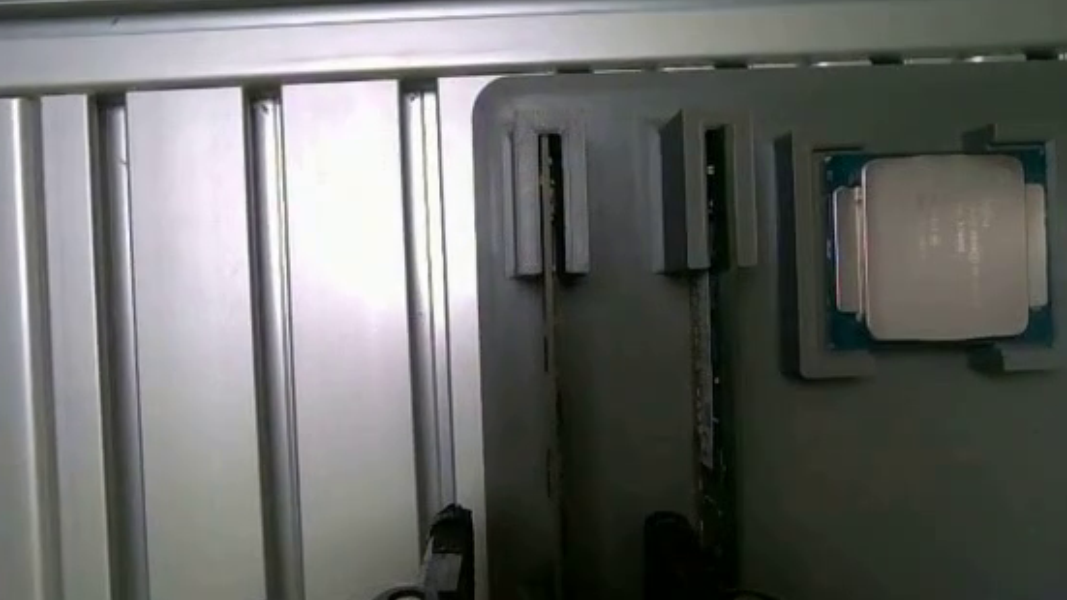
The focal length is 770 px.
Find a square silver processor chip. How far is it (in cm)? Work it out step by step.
Position in the image: (944, 260)
Edges: (940, 155), (940, 339)
Apparent span = 339 - 155 = 184 px
True span: about 4.2 cm
Depth = focal length * true span / apparent span = 770 * 4.2 / 184 = 17.6 cm
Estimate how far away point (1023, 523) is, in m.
0.183
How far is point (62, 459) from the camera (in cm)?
19.0
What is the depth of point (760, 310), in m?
0.181
